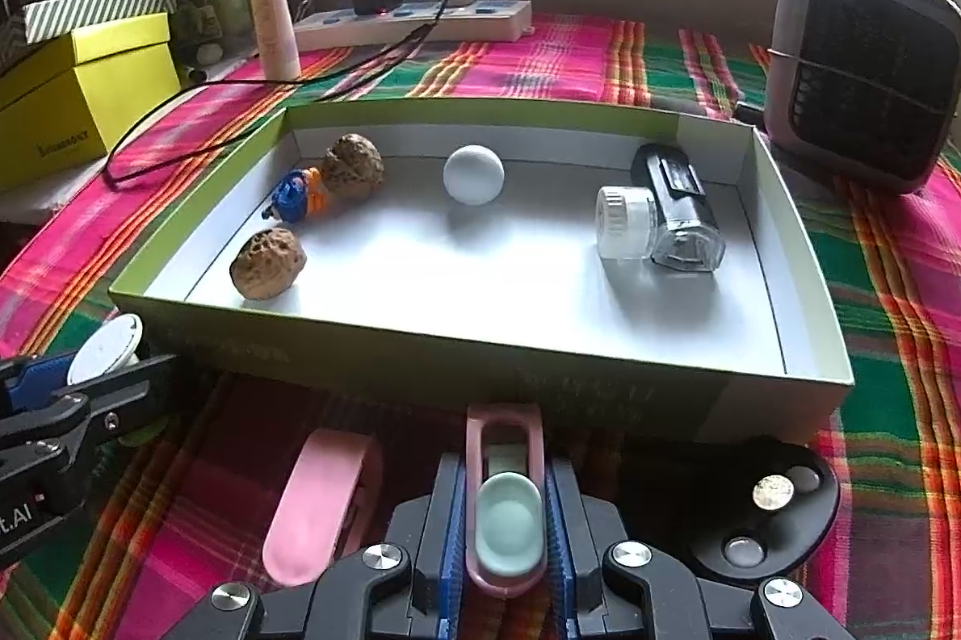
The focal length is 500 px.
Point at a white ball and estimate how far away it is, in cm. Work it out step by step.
Pixel: (472, 171)
Edge pixels: (442, 175), (504, 175)
Apparent size = 504 − 442 = 62 px
True size ≈ 2.6 cm
Distance = focal length × true size / apparent size = 500 × 2.6 / 62 = 21.0 cm
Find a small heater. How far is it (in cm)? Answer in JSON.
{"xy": [867, 47], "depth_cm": 17.0}
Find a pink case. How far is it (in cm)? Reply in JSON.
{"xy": [333, 484], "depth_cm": 11.2}
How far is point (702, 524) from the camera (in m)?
0.110
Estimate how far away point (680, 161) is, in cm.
19.5
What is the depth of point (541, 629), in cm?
10.7
